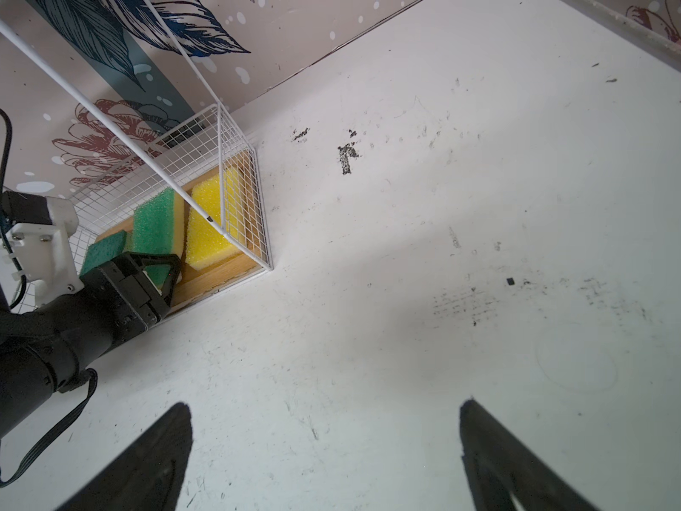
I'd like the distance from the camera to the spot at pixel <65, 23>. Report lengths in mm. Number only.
383
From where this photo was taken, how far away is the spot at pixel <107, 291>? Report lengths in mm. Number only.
232
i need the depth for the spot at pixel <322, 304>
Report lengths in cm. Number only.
27.4
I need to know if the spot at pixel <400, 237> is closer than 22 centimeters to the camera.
nope
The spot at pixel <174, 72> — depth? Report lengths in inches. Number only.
18.2
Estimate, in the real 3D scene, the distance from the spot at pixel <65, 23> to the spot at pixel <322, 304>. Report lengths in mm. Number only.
528
